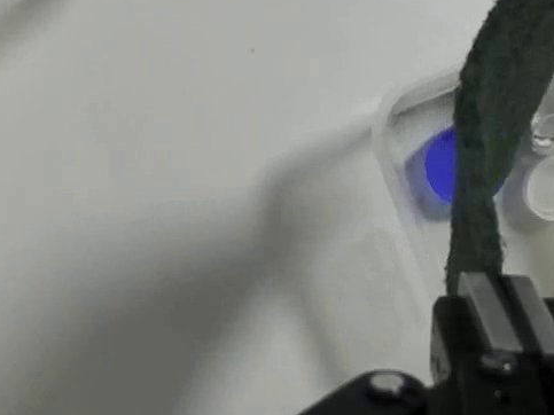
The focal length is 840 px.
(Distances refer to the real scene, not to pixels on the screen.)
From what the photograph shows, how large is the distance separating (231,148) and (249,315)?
8.0cm

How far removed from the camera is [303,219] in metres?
0.40

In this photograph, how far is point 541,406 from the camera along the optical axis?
11.4 centimetres

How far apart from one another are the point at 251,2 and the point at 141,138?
78mm

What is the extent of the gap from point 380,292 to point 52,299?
153 mm

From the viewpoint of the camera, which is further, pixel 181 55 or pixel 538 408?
pixel 181 55

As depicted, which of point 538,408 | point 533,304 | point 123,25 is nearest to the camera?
point 538,408

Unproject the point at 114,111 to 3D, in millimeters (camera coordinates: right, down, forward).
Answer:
(-72, -42, 385)

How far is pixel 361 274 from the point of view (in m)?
0.40

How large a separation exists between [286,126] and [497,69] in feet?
0.71

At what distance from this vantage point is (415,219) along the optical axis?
1.299ft

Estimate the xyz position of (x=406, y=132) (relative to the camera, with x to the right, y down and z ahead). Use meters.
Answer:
(0.061, -0.035, 0.389)

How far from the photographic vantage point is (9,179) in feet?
1.28

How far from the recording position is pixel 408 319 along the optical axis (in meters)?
0.40

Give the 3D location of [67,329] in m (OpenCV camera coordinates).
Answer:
(-0.097, 0.057, 0.401)

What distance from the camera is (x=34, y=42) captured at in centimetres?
37.9

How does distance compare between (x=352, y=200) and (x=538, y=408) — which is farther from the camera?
(x=352, y=200)

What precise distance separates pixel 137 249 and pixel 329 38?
131 mm

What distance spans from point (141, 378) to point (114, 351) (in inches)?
0.73

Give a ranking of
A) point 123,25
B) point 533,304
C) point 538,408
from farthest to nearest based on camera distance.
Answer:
point 123,25 → point 533,304 → point 538,408

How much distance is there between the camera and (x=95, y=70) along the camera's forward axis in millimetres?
382

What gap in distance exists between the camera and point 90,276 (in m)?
0.40
